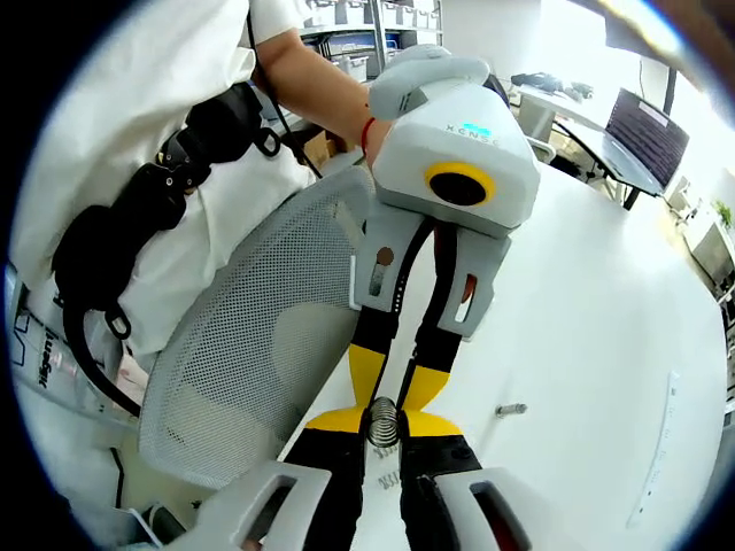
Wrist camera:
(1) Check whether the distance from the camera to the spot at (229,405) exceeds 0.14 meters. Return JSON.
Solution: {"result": true}
